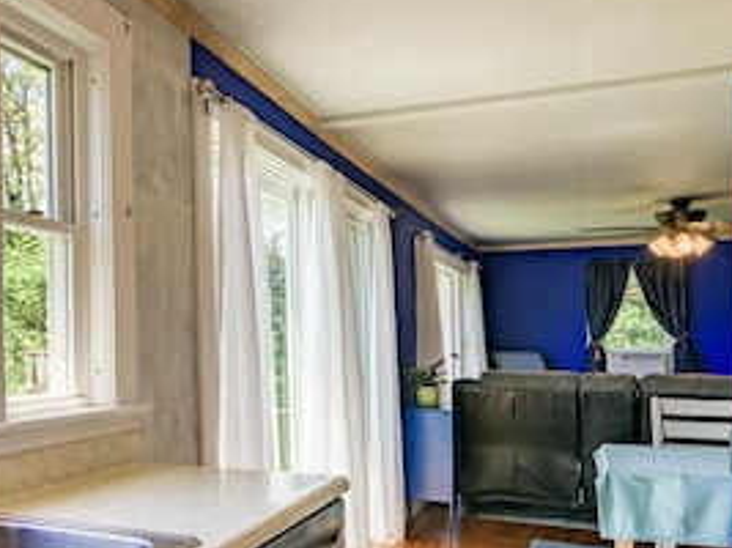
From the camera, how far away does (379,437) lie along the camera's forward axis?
4.75 metres

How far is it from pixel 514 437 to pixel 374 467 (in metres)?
1.24

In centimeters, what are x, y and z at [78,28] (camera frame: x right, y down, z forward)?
(-74, -63, 204)

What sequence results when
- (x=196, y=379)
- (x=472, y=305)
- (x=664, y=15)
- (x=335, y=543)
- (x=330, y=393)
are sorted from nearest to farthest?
(x=335, y=543)
(x=196, y=379)
(x=664, y=15)
(x=330, y=393)
(x=472, y=305)

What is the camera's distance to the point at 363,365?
15.6 feet

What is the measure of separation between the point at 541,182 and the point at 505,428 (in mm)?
1753

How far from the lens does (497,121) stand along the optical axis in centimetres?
429

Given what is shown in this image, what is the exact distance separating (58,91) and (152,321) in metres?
0.71

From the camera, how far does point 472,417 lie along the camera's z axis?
558 centimetres

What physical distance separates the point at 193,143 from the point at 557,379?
3.62 meters

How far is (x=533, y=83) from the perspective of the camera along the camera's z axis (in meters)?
3.72

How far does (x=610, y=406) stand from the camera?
537 centimetres

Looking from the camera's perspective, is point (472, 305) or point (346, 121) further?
point (472, 305)

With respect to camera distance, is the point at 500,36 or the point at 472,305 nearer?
the point at 500,36

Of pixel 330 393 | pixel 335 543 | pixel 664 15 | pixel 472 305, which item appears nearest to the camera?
pixel 335 543

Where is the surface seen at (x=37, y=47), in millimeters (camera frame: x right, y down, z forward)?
(-848, -584, 2010)

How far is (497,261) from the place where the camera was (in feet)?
33.7

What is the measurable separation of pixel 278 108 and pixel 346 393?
4.51 feet

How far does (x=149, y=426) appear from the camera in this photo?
227 cm

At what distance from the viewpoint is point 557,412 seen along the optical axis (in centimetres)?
544

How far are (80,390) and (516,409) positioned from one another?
12.8ft

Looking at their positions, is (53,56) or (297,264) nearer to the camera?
(53,56)

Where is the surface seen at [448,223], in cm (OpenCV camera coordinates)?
(70, -45, 794)
